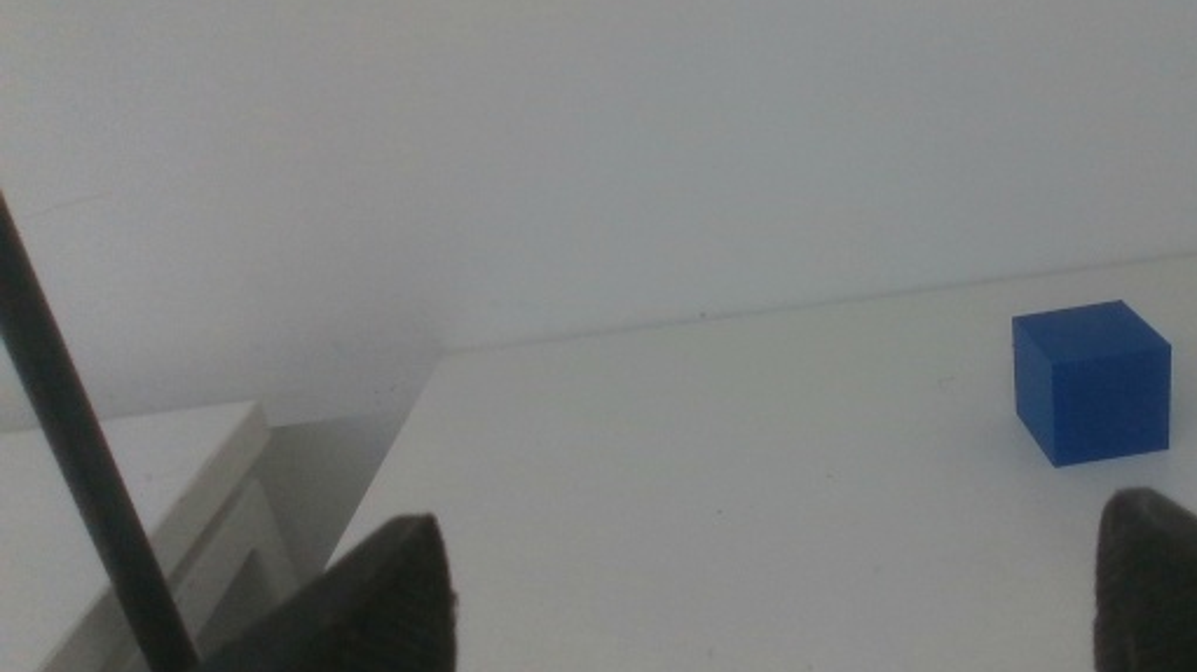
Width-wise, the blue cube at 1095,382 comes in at 7 cm.
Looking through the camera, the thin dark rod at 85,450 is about 38 cm away.
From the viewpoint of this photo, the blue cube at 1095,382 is 42 cm away.
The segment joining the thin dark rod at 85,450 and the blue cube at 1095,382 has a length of 38 cm.
